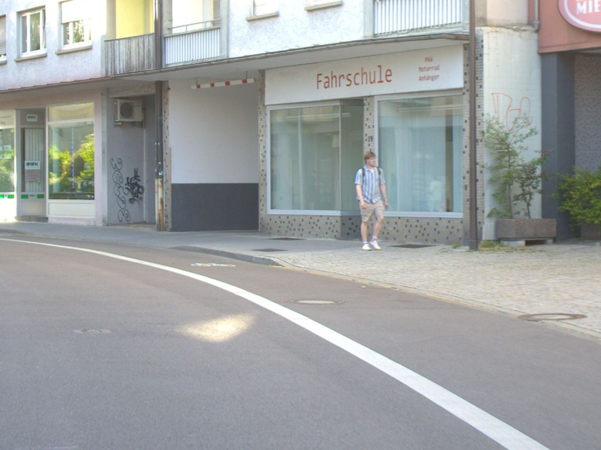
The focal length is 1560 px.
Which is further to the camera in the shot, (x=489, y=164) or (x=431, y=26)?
(x=431, y=26)

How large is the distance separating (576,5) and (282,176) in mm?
8987

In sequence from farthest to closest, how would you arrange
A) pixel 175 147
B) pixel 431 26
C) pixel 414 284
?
pixel 175 147, pixel 431 26, pixel 414 284

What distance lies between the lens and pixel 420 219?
31.0m

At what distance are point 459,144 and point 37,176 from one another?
20.0m

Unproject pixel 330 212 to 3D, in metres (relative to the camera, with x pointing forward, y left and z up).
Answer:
(33.67, -0.65, 0.27)

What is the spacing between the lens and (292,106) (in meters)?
35.3

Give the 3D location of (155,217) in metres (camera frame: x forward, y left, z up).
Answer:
(39.73, 3.70, 0.19)

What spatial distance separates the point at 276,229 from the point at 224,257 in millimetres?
6044

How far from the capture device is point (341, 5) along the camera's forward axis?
3301 centimetres

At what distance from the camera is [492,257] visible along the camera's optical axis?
26150 mm

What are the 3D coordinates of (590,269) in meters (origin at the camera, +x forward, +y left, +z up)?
(23.29, -4.31, -0.66)

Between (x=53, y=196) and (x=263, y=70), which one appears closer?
(x=263, y=70)

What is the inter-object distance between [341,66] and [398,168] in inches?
109

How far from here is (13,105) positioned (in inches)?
1927

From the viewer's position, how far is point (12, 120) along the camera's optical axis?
4901 cm

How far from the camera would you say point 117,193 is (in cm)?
4252

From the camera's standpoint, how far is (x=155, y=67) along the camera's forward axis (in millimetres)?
38817

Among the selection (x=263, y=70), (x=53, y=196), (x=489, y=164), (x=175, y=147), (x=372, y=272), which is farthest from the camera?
(x=53, y=196)

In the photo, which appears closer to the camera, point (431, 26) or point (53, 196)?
point (431, 26)

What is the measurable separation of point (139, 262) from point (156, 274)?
2673mm

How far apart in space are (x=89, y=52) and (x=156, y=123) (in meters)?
3.15

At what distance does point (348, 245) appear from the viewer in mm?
29176
